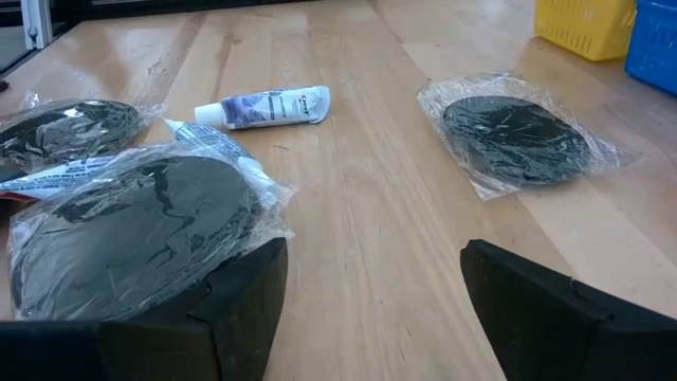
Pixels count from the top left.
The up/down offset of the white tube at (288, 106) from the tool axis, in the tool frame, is 2.6 centimetres up.
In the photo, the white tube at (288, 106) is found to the left of the gripper.
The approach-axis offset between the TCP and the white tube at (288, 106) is 16.3 centimetres.
